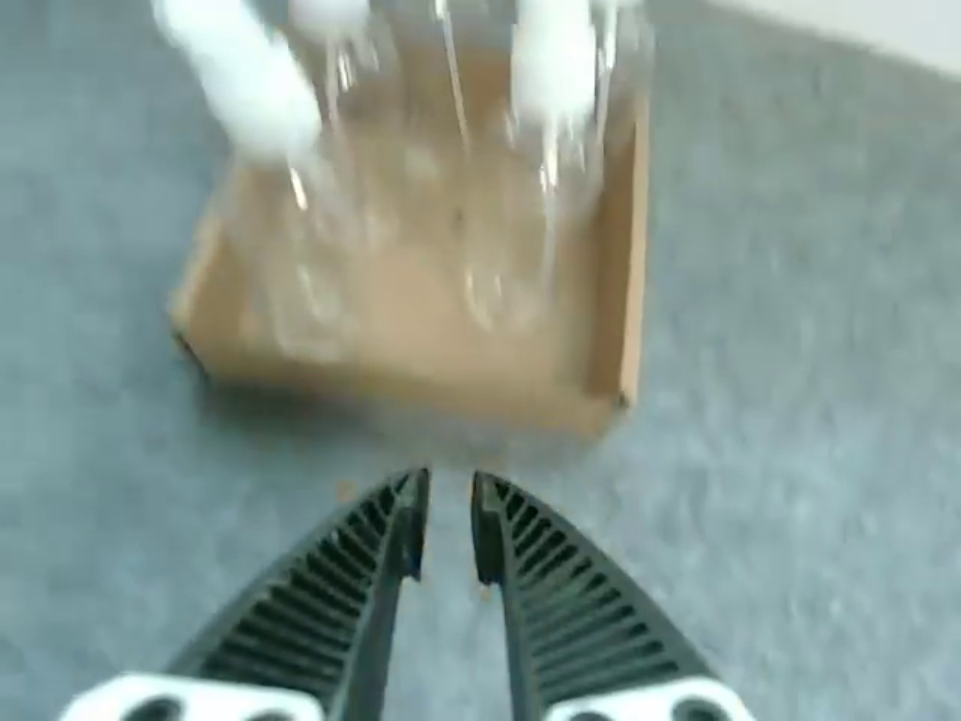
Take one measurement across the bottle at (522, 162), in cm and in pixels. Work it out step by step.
True size ≈ 5.7 cm
Opposite edges: (477, 156), (599, 174)
Size in the image = √((599 − 477)² + (174 − 156)²) = 123 px
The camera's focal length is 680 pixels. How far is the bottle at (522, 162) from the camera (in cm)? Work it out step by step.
Depth = focal length × true size ÷ size in the image = 680 × 5.7 ÷ 123 = 31.5 cm
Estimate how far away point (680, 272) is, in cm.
29.8
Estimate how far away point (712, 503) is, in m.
0.252
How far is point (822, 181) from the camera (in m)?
0.331
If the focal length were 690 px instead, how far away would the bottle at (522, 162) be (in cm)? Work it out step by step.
Depth = focal length × true size ÷ size in the image = 690 × 5.7 ÷ 123 = 32.0 cm
